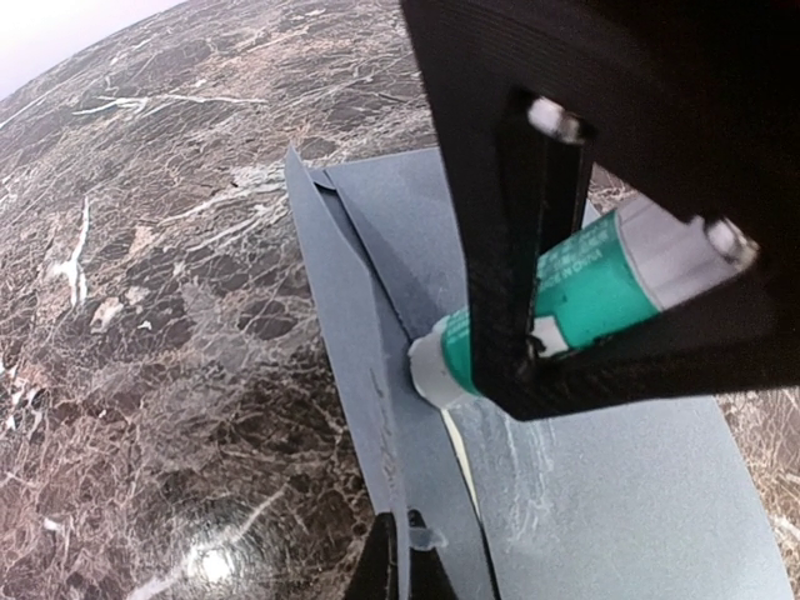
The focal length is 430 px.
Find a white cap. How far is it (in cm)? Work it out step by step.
Pixel: (431, 378)
Endpoints: (425, 336), (449, 407)
Apparent size = sqrt((449 - 425)^2 + (407 - 336)^2) = 75 px
Physical size ≈ 2.0 cm
Distance from the camera = focal length * physical size / apparent size = 430 * 2.0 / 75 = 11.5 cm
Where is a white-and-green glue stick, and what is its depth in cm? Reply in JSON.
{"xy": [638, 263], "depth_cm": 5.4}
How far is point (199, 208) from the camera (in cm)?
16.4
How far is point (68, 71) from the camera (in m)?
0.283
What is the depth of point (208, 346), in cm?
13.2
